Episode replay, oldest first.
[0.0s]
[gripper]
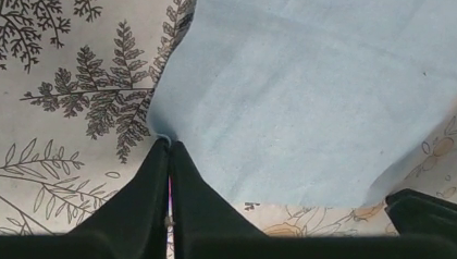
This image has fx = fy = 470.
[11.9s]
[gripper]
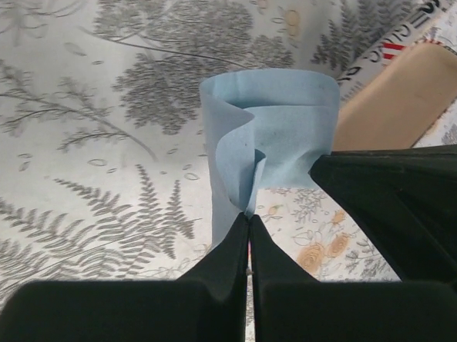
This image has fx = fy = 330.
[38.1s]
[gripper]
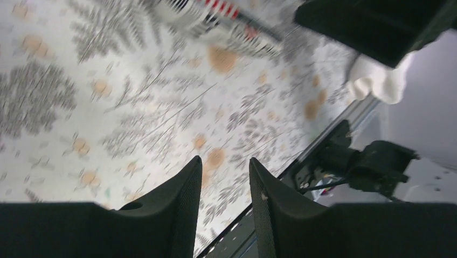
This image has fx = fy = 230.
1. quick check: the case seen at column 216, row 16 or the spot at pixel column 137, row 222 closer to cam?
the spot at pixel column 137, row 222
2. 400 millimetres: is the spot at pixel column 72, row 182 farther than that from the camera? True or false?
false
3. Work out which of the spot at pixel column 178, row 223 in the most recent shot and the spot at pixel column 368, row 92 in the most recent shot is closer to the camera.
the spot at pixel column 178, row 223 in the most recent shot
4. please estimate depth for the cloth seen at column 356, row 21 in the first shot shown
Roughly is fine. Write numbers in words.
one hundred fifty-seven millimetres
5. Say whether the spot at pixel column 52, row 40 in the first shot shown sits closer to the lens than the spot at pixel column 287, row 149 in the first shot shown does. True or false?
true
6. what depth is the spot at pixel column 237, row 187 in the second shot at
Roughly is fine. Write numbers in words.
one hundred forty-two millimetres
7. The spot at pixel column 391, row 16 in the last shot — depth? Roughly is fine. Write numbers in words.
one hundred forty-seven millimetres
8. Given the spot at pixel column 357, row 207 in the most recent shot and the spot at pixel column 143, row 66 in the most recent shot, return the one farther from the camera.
the spot at pixel column 143, row 66 in the most recent shot
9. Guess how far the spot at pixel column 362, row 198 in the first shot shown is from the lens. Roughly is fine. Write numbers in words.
two hundred twenty-six millimetres
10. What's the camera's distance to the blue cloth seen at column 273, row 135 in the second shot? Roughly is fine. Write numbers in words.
one hundred fifty-three millimetres
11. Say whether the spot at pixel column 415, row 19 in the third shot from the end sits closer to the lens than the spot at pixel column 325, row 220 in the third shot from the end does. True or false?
true
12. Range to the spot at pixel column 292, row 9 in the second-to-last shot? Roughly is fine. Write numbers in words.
two hundred sixteen millimetres
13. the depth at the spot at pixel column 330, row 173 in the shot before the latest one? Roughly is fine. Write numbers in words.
one hundred fifty-six millimetres
